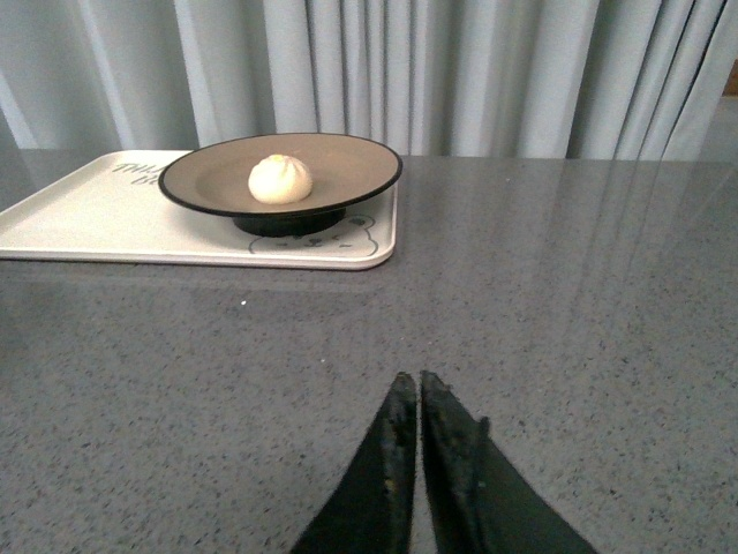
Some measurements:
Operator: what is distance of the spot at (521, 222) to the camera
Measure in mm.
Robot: about 458 millimetres
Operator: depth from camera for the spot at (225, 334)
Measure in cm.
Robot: about 31 centimetres
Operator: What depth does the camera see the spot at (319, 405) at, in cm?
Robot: about 25 centimetres
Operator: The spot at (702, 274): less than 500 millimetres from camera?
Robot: yes
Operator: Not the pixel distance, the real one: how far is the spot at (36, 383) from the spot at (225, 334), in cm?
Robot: about 11 centimetres
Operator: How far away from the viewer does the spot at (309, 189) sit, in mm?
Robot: about 431 millimetres
